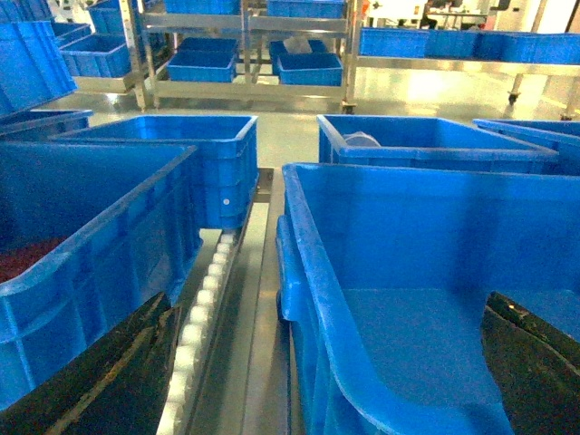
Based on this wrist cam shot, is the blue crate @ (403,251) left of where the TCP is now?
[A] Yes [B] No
B
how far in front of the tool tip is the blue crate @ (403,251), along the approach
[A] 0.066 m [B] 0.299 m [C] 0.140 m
B
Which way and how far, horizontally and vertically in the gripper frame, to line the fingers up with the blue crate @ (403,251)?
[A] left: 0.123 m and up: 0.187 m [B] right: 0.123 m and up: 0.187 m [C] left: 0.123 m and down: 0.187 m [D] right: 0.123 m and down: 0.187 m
D
